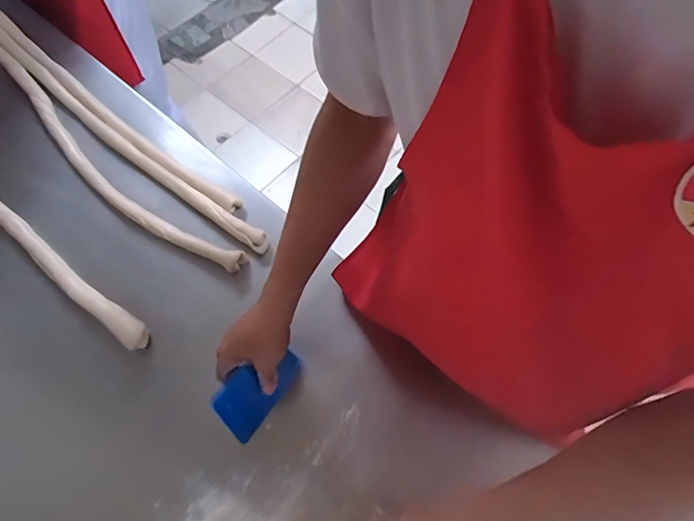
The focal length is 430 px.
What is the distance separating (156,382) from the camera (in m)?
0.62

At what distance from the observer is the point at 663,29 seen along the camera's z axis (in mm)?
162

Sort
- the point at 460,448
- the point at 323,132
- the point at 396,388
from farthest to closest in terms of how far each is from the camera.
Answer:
the point at 396,388 → the point at 460,448 → the point at 323,132

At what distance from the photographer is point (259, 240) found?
0.70 meters

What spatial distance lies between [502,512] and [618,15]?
0.39 m

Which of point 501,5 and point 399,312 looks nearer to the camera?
point 501,5

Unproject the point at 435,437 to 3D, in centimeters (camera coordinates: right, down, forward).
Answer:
(11.6, 23.1, 56.8)

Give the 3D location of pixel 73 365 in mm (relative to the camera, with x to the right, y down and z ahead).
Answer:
(-438, 168, 694)

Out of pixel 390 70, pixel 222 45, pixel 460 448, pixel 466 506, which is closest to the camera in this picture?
pixel 390 70

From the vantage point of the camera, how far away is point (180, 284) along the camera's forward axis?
2.716ft

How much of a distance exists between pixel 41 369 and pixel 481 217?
0.73m

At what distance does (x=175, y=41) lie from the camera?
6.781 ft

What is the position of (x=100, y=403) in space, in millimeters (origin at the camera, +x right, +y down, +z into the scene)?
(-384, 223, 677)

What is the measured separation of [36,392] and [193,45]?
6.233ft

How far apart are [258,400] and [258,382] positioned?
3.4 centimetres

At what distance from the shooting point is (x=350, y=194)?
19.29 inches

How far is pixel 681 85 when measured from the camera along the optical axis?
165 millimetres

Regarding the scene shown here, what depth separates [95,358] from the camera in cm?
70.1

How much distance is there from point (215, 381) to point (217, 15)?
2241mm

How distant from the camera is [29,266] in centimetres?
74.3

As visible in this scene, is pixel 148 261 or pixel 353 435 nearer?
pixel 353 435

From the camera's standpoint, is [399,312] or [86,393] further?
[86,393]

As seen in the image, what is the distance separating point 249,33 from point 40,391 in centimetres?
201.4
